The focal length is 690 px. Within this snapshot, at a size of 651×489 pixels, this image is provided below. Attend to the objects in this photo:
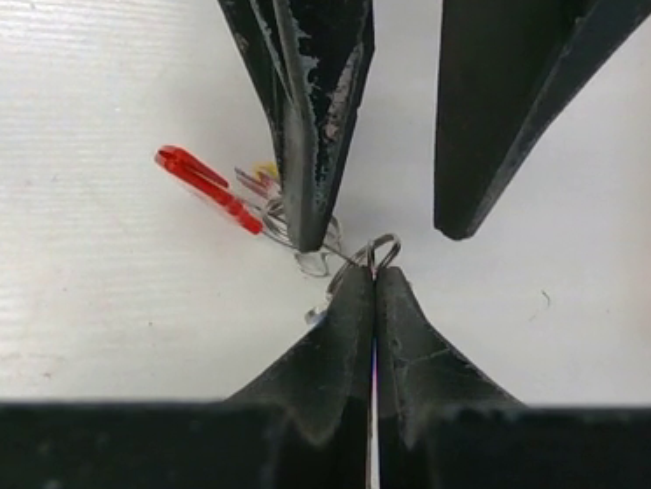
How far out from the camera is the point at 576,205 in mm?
354

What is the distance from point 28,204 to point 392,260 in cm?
16.0

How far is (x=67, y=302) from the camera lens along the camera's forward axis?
11.58 inches

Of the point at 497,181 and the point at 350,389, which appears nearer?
the point at 350,389

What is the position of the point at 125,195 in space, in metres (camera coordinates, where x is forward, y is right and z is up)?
(0.294, -0.084, 0.021)

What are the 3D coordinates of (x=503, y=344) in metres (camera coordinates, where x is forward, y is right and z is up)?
(0.351, 0.092, -0.052)

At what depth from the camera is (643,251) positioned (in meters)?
0.369

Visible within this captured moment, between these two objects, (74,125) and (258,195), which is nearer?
(74,125)

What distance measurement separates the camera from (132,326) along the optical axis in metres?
0.302

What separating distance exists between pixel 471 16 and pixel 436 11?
0.190m

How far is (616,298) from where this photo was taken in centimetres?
36.7

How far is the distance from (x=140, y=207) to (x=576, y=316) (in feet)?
0.754

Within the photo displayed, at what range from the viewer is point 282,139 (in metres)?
0.148

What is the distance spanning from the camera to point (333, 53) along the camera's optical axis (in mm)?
107

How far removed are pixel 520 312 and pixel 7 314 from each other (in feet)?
0.782

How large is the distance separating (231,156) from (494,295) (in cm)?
14.9

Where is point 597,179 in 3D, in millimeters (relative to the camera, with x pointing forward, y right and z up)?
(355, 146, 35)

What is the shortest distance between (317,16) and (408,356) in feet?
0.167

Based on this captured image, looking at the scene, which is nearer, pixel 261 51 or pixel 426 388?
pixel 426 388

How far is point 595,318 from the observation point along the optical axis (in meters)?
0.365

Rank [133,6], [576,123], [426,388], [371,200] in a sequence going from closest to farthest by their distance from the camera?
[426,388] → [133,6] → [371,200] → [576,123]

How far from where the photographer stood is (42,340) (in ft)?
0.963

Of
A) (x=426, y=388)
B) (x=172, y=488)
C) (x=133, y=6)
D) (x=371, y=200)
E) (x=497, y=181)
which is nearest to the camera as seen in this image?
(x=172, y=488)
